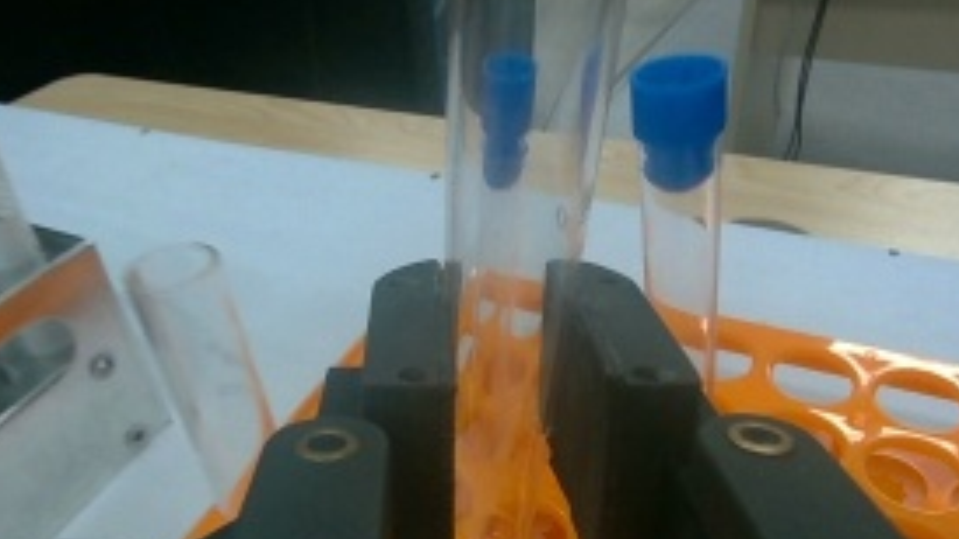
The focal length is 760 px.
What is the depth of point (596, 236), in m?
0.32
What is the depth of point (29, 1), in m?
0.98
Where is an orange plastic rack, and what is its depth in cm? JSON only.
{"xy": [946, 432], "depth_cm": 16.5}
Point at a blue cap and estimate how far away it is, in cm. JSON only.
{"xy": [677, 82], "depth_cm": 12.4}
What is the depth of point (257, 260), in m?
0.33
